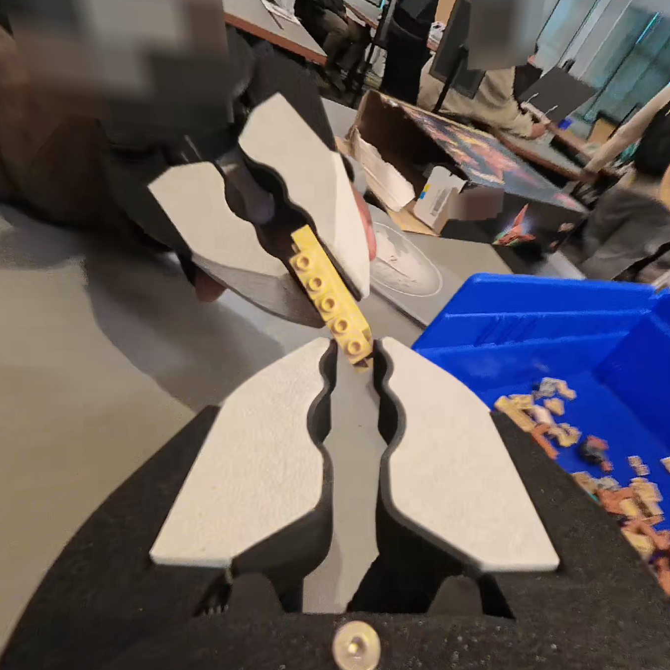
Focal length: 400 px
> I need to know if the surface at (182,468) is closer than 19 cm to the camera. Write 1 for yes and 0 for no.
1
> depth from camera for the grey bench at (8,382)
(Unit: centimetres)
19.0 cm
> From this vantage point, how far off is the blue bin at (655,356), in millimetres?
356 mm
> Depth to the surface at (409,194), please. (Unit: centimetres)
50.7 cm
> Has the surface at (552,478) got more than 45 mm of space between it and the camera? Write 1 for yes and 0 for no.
1
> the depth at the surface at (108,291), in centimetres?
25.3 cm
